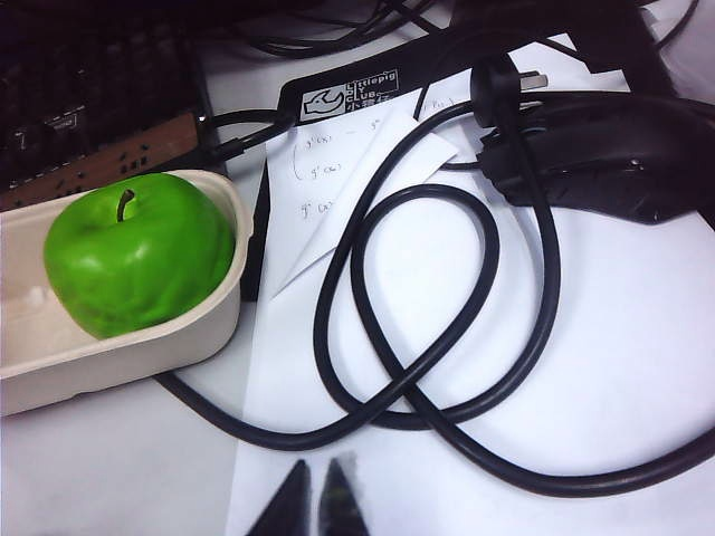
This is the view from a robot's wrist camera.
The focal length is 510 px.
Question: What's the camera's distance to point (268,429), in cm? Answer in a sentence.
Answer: From where the picture was taken, point (268,429) is about 22 cm away.

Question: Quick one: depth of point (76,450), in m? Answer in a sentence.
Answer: Point (76,450) is at a depth of 0.24 m.

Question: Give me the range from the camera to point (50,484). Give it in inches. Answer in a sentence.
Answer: In this image, the depth of point (50,484) is roughly 9 in.

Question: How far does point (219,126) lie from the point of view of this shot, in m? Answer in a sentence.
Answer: Point (219,126) is at a depth of 0.39 m.

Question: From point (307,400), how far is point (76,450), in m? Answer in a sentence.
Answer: A string stretched from point (307,400) to point (76,450) would measure 0.11 m.

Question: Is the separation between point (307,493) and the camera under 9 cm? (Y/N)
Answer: N

